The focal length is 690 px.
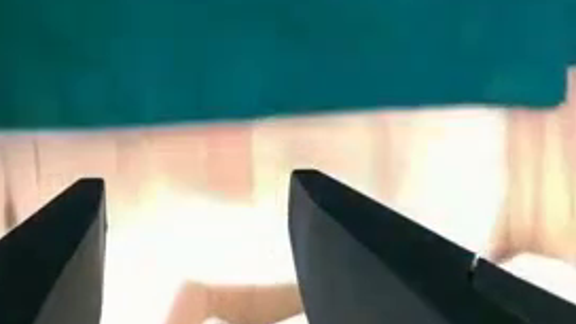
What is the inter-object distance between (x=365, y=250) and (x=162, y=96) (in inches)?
3.16

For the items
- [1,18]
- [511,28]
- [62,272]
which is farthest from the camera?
[511,28]

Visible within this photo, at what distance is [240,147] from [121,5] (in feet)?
0.14

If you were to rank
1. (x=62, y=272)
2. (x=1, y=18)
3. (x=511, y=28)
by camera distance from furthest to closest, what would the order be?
(x=511, y=28), (x=1, y=18), (x=62, y=272)

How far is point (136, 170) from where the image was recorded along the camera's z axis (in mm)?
153

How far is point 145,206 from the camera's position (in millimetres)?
155

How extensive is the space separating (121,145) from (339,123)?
50mm

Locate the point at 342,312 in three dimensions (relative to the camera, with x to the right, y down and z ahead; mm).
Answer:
(6, 19, 91)

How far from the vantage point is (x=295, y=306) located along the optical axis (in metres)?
0.17

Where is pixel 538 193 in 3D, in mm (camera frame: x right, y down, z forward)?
(57, 7, 178)

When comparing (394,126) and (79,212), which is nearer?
(79,212)

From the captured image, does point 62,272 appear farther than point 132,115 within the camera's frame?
No

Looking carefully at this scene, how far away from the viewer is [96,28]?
14.5 cm

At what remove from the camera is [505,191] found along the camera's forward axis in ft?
0.58

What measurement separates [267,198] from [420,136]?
0.04m

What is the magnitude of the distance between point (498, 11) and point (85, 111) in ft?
0.32

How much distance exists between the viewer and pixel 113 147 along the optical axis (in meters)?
0.15

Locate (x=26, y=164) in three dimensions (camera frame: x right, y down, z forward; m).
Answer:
(-0.058, 0.001, 0.147)

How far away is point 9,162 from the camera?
0.478 feet

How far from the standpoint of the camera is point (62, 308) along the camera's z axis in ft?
0.23

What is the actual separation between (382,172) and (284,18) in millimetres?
43

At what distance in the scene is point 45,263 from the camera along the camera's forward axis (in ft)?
0.23

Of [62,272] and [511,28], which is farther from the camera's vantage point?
[511,28]
